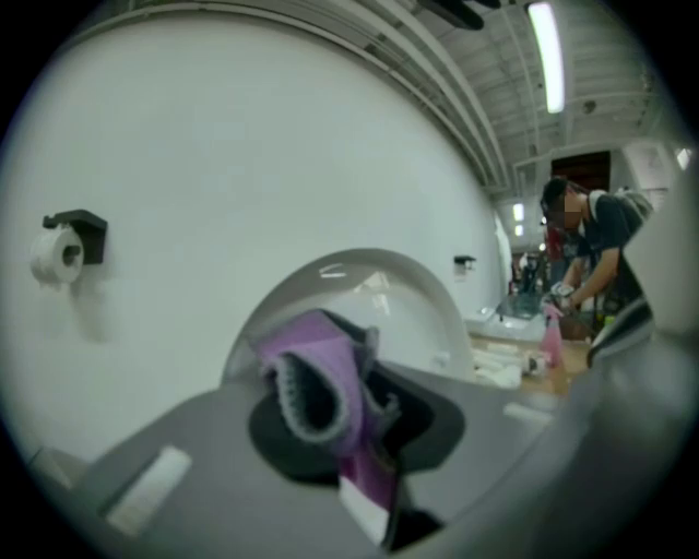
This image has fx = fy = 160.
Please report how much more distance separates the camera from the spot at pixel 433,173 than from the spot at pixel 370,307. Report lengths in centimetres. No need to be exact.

77 centimetres.

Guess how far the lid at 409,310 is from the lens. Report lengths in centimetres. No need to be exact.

23 centimetres.

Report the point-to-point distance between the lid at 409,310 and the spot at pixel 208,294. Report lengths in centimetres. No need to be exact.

40 centimetres.

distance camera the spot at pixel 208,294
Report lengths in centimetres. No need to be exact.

29 centimetres.

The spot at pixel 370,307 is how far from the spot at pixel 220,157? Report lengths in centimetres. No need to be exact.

51 centimetres.

